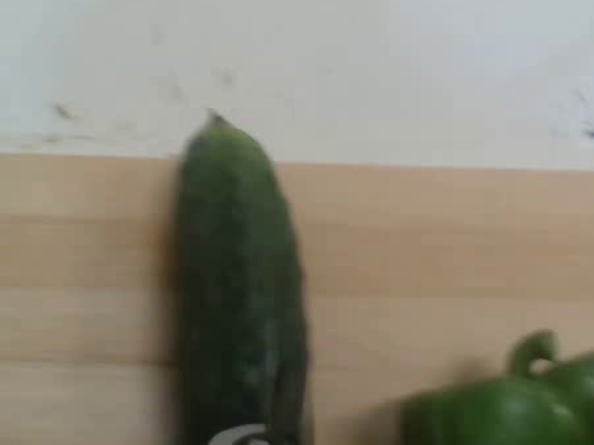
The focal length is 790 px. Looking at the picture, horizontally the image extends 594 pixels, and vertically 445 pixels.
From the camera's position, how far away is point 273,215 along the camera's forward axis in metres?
0.247

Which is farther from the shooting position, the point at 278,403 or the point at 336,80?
the point at 336,80

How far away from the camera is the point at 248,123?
28.1 cm

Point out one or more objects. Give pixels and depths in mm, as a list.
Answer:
- cucumber [240,283]: 233 mm
- pepper [549,424]: 195 mm

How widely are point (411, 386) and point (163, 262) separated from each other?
9.1 centimetres

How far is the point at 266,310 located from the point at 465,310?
0.070 m

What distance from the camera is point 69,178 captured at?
0.276 meters

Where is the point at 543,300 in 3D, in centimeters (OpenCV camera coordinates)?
(8.1, 2.6, 26.0)

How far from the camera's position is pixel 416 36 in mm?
291

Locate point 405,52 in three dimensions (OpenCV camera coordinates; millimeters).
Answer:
(39, -62, 289)

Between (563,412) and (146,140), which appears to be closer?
(563,412)

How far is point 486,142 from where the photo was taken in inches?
10.99

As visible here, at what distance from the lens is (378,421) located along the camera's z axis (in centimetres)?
24.9

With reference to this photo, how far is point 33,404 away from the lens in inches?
9.95

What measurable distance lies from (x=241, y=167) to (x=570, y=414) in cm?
11.9

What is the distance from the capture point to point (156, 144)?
0.918 ft

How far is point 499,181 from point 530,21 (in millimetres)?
65
